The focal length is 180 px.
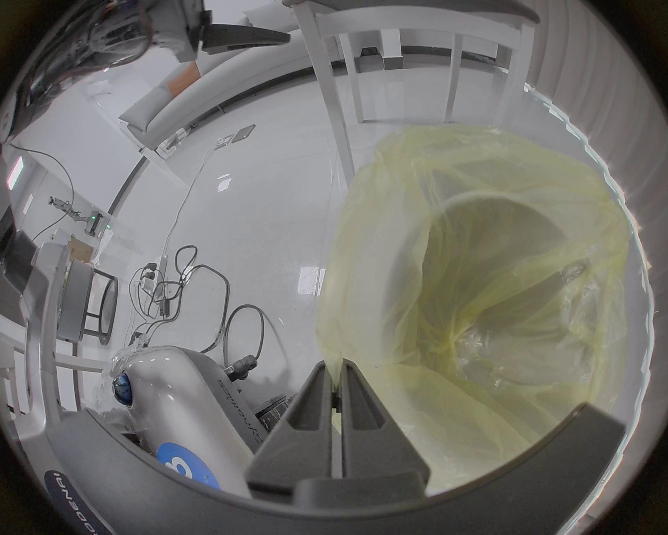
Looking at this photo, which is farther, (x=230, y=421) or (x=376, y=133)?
(x=376, y=133)

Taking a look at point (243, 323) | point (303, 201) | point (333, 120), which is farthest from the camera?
point (303, 201)

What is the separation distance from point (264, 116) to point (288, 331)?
3.900 ft

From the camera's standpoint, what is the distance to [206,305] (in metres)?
0.452

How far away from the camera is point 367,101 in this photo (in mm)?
650

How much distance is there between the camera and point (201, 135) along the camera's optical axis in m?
1.125

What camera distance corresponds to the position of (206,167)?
2.552 feet

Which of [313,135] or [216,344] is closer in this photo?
[216,344]

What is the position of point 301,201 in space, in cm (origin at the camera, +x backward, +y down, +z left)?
(-49.2, -18.8, 9.2)

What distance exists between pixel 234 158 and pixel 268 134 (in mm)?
195

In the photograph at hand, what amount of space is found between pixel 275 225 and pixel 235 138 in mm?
821

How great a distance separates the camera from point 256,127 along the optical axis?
0.802m

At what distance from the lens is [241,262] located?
0.466m

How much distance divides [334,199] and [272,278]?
261 mm

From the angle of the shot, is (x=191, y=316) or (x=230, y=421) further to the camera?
(x=191, y=316)

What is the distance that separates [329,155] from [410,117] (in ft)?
1.237

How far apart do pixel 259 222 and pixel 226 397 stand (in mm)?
454

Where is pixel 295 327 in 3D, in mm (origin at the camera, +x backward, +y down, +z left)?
(-366, 127, 81)

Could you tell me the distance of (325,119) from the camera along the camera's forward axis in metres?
0.660

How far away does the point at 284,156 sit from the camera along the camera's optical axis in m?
0.603

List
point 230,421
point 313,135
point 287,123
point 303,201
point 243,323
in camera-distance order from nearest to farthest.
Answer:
point 230,421 → point 243,323 → point 303,201 → point 313,135 → point 287,123

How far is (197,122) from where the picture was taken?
1.415 metres

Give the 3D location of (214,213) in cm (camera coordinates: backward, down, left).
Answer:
(-58.9, -20.2, 45.3)
